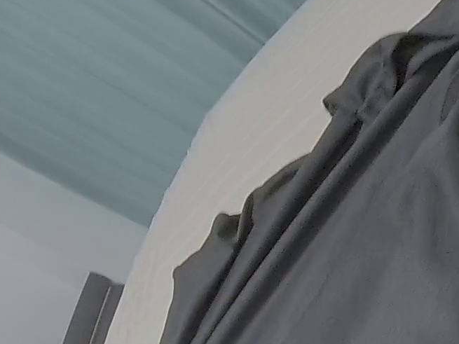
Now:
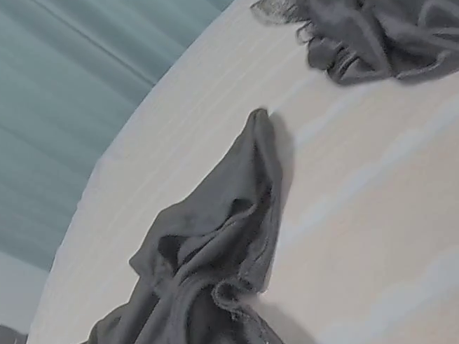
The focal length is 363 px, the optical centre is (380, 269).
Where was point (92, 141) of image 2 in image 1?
[198, 101]
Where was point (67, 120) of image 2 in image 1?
[175, 79]
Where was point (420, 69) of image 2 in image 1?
out of view
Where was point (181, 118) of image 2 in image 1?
[329, 33]
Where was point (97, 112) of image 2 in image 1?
[205, 71]
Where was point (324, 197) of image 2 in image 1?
out of view
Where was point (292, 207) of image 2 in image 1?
out of view
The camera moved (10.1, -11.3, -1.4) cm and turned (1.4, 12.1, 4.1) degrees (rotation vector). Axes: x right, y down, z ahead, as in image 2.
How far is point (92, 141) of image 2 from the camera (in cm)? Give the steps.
Same point in image 1: (198, 101)
Lens distortion: too large to triangulate
Estimated depth ≈ 140.3 cm
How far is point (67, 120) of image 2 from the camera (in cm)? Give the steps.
Same point in image 1: (175, 79)
Lens distortion: too large to triangulate
Estimated depth ≈ 127.4 cm
